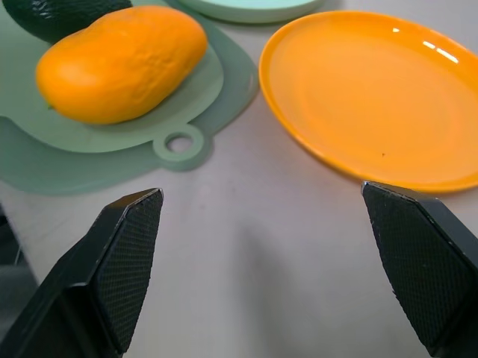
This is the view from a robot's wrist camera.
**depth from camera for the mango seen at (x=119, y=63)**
15.7 centimeters

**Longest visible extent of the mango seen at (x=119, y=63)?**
10.6 centimeters

